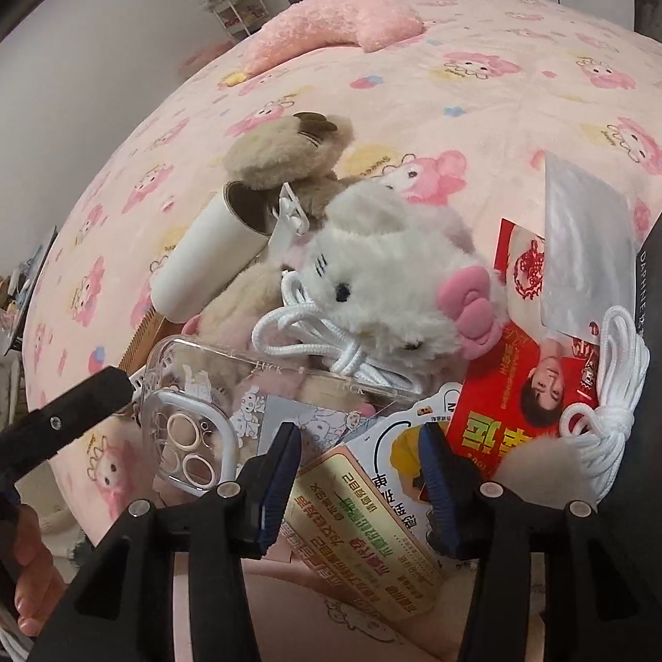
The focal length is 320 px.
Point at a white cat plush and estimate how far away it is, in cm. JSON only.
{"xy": [389, 270], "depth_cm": 9.0}
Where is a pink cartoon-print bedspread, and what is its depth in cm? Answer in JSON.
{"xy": [458, 113], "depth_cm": 19.1}
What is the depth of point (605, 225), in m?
0.131
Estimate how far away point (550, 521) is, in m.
0.062
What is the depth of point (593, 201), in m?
0.134
